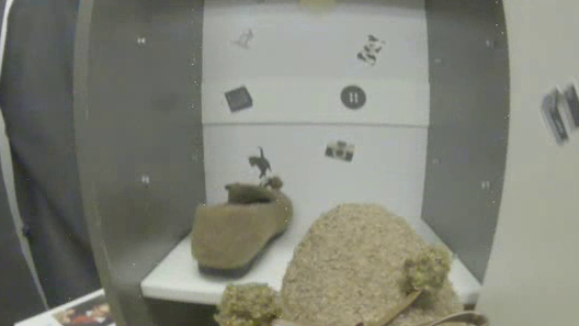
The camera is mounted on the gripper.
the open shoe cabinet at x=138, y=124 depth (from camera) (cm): 33.8
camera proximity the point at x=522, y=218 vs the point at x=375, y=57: point at x=522, y=218
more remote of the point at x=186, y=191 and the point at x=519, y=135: point at x=186, y=191
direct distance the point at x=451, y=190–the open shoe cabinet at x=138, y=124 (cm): 36.9
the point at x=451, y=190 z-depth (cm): 40.4
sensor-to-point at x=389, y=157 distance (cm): 52.1
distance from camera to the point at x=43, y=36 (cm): 68.9
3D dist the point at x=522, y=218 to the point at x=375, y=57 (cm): 36.4
